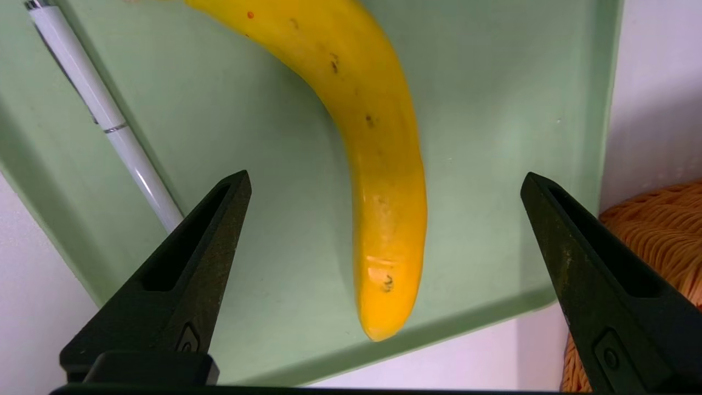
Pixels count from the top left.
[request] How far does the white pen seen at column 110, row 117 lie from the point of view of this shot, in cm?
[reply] 13.8
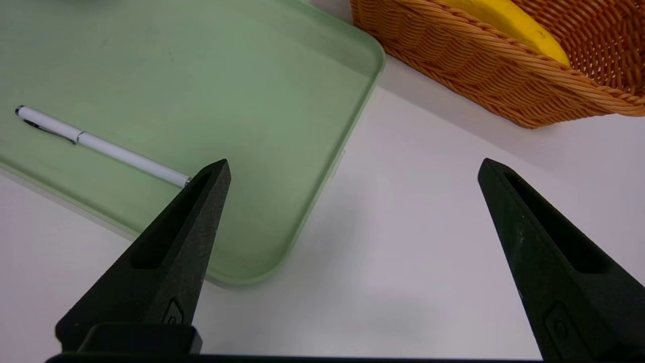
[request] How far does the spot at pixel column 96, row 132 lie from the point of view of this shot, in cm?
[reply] 24.0
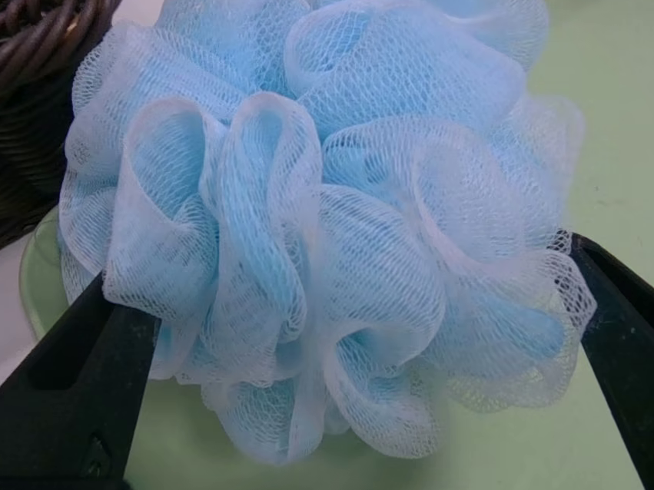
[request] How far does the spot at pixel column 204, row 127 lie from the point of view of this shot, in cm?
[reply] 8.4
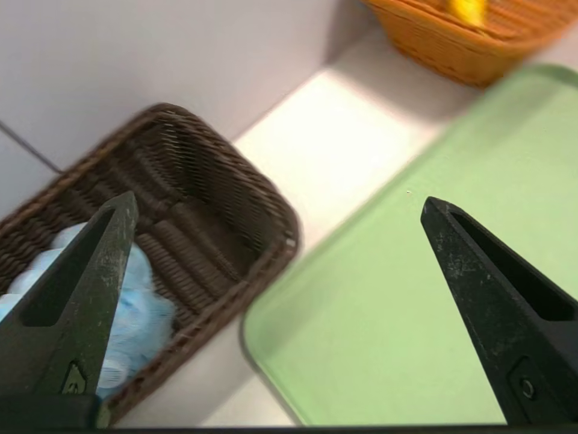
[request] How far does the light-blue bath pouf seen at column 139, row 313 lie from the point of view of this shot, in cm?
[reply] 25.8
